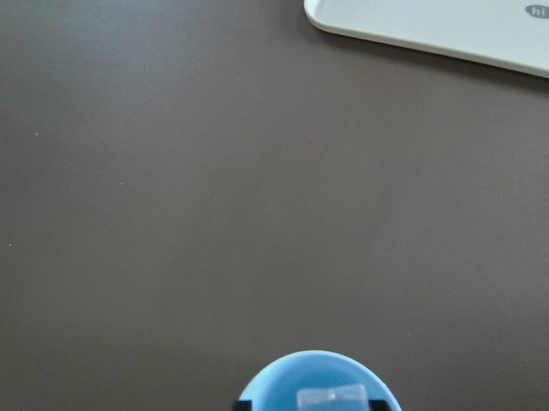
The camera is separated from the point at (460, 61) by 33.4 cm.
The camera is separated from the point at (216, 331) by 26.7 cm.
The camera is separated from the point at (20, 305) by 29.4 cm.
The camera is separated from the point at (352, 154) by 31.1 cm.
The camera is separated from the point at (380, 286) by 26.5 cm.
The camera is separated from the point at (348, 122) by 32.4 cm.
